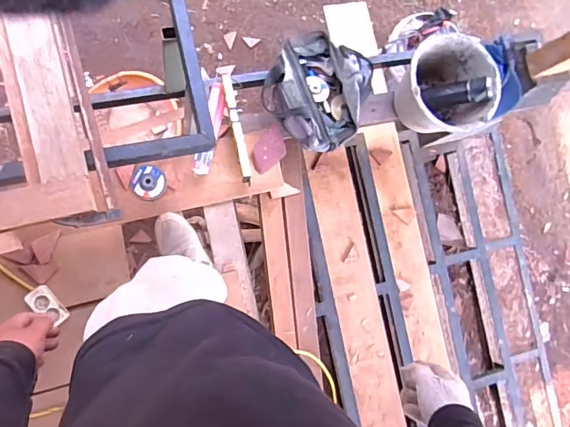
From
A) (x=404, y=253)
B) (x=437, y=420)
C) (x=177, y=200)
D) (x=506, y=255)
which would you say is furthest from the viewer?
(x=506, y=255)

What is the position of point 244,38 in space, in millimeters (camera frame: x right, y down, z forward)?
(-185, -791, 2047)

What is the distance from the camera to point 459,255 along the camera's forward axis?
215.0 centimetres

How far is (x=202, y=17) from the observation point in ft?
6.57

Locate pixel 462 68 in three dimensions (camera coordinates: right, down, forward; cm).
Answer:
(53.2, -43.7, 138.5)

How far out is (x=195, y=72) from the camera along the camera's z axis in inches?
36.06

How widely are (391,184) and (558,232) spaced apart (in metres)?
1.11

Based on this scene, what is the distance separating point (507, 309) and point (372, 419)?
1.02 m

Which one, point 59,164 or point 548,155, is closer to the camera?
point 59,164

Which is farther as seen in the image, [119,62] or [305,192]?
[119,62]

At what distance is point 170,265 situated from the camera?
81.8cm

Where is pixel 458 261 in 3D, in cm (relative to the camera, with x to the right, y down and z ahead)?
(81.5, 22.7, 216.2)

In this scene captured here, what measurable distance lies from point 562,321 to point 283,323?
166.7cm

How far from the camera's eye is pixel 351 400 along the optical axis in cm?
148.6

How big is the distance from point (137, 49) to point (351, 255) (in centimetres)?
129.8

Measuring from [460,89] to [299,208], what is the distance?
584mm

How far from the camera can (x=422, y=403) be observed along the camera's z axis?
0.62 meters

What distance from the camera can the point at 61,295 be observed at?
3.964 ft

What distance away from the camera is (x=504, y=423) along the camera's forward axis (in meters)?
2.19

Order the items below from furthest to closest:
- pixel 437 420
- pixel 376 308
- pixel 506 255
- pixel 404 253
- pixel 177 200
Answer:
1. pixel 506 255
2. pixel 404 253
3. pixel 376 308
4. pixel 177 200
5. pixel 437 420

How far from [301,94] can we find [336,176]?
41.8cm

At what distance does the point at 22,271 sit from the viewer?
45.98 inches

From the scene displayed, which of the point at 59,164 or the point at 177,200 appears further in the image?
the point at 177,200
